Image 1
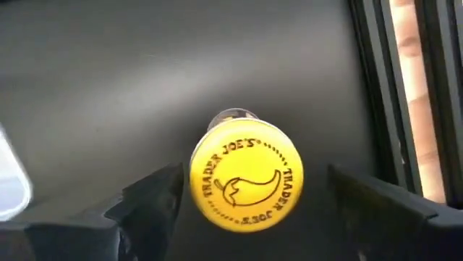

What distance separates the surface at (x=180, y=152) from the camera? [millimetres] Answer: 207mm.
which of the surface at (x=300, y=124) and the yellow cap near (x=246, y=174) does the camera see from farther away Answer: The surface at (x=300, y=124).
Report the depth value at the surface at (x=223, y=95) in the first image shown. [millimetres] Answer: 201mm.
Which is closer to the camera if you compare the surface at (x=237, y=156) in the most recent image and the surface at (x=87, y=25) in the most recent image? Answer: The surface at (x=237, y=156) in the most recent image.
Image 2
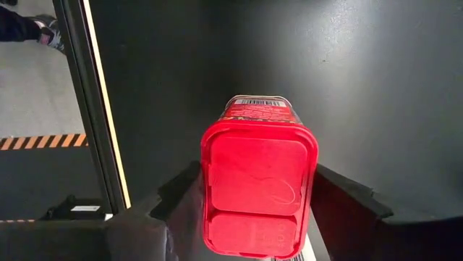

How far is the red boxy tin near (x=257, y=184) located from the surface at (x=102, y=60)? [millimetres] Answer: 150mm.
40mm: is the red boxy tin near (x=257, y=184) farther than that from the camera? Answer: Yes.
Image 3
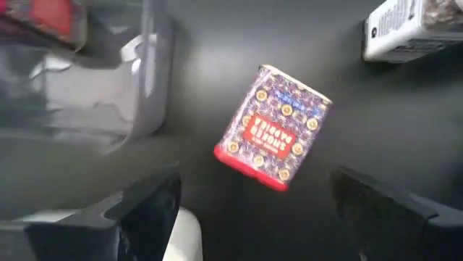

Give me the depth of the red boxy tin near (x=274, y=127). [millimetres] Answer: 184mm.
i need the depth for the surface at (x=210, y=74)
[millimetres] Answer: 231mm.
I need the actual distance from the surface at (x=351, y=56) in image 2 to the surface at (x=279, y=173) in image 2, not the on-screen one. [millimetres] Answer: 114mm.
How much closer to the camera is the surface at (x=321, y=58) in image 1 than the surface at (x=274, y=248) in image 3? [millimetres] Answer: 40mm.
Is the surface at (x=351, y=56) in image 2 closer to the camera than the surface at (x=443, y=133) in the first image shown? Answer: Yes.
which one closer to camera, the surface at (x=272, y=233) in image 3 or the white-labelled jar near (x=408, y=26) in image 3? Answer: The white-labelled jar near (x=408, y=26) in image 3.
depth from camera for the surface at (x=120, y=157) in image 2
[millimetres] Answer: 195mm.
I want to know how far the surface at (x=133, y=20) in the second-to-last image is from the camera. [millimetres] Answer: 163mm.
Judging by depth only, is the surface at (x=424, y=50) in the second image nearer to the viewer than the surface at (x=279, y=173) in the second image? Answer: No.
